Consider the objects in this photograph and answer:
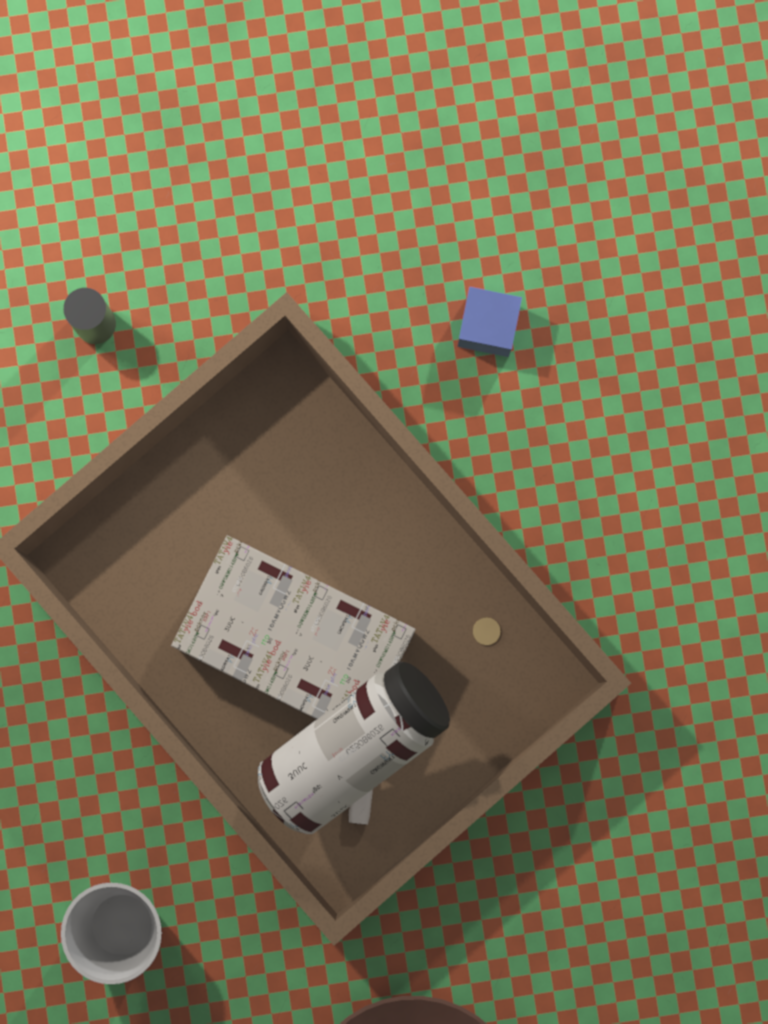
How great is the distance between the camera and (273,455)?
1.97m

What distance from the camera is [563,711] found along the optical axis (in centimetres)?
194.8

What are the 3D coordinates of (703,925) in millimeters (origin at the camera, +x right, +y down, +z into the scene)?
(251, 324, 1937)

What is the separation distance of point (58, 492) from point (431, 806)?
38.1 centimetres

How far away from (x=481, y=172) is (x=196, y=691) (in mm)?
475

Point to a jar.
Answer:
[352, 748]

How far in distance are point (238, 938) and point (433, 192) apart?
0.61 metres

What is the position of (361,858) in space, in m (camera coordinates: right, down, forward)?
(-0.018, 0.272, 1.938)

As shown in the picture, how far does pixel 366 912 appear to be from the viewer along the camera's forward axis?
1.86 metres

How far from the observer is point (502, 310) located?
193.6cm

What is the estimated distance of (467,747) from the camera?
194.6 centimetres

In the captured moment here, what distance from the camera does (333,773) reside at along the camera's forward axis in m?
1.82

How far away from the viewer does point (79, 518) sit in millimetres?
1961

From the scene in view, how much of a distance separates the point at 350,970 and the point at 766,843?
34.2cm

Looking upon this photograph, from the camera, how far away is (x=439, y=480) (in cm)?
189.2

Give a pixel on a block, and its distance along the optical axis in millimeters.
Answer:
(489, 322), 1936 millimeters
